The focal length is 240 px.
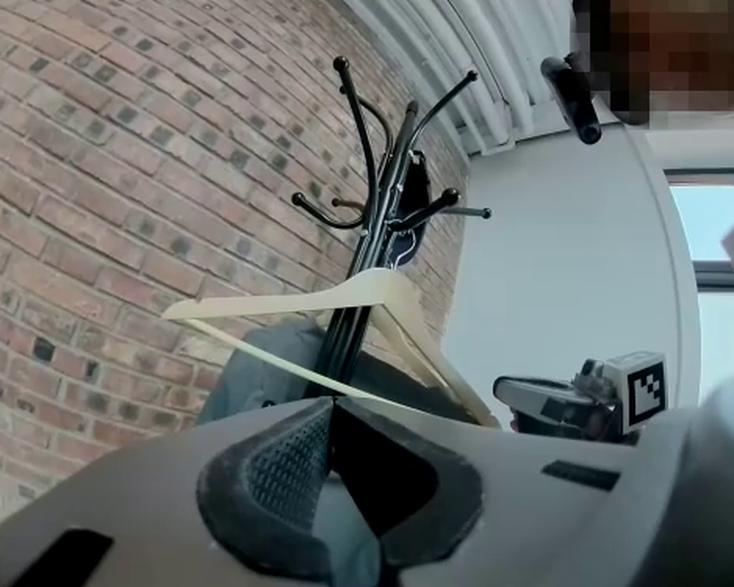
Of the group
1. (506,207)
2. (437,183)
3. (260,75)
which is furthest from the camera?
(506,207)

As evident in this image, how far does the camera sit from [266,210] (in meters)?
0.497

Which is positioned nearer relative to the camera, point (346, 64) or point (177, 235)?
point (346, 64)

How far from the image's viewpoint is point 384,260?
0.349 meters

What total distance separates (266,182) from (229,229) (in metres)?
0.150

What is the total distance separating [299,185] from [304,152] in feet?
0.330

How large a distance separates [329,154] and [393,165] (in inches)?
13.17

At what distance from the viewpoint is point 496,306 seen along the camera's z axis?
3.704 ft

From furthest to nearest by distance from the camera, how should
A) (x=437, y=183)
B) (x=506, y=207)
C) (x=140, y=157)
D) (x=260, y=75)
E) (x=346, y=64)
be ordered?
(x=506, y=207)
(x=437, y=183)
(x=260, y=75)
(x=140, y=157)
(x=346, y=64)

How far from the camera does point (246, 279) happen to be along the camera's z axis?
47.3 cm

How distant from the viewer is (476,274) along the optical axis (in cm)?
124.5

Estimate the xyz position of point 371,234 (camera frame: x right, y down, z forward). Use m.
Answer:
(0.008, -0.086, 0.335)

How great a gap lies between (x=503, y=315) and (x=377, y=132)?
0.984 metres

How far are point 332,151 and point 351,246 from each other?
295 millimetres

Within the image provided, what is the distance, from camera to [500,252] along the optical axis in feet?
3.973

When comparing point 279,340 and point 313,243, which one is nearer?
point 279,340

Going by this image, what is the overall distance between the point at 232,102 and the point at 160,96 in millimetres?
167

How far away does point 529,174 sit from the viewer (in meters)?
1.243

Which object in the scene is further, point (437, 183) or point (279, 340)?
point (437, 183)

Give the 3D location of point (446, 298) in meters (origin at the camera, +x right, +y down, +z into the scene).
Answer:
(0.410, 0.025, 1.207)

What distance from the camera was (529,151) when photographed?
128.2cm

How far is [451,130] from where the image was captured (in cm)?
129.3

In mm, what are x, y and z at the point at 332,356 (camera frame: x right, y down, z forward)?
(-42, 79, 290)
